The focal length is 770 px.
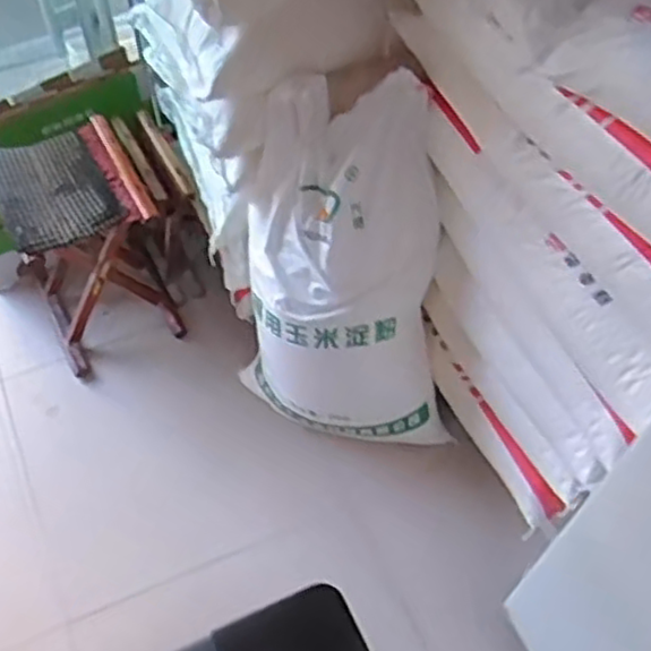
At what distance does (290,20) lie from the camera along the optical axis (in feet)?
4.530

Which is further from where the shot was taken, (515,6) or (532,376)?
(532,376)

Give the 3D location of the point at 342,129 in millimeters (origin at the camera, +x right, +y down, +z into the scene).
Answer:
(30, -350, 1402)

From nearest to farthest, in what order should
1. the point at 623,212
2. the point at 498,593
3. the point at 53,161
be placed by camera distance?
the point at 623,212, the point at 498,593, the point at 53,161

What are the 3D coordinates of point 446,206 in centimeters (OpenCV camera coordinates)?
(22.1, -21.7, 143.7)

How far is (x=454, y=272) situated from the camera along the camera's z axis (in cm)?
148.3

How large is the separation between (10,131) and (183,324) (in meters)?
0.613

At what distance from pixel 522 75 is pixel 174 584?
1.137 m

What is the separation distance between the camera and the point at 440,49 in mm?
1270

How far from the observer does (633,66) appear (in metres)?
0.893

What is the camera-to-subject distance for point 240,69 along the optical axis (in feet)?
4.374

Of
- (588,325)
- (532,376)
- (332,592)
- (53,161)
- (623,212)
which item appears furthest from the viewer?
(53,161)

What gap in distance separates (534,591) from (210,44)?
1.023m

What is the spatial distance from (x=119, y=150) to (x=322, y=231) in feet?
1.933

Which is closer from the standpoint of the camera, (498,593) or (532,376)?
(532,376)

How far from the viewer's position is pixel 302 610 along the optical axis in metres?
0.641

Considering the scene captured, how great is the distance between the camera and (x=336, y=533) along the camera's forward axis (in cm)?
163.4

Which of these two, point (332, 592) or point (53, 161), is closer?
point (332, 592)

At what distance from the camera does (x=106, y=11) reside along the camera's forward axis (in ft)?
7.563

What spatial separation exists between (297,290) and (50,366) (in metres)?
0.740

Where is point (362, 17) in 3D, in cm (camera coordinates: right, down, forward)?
(6.5, -54.5, 139.6)

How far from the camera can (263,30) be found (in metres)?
1.387

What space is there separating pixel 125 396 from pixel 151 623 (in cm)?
58.8
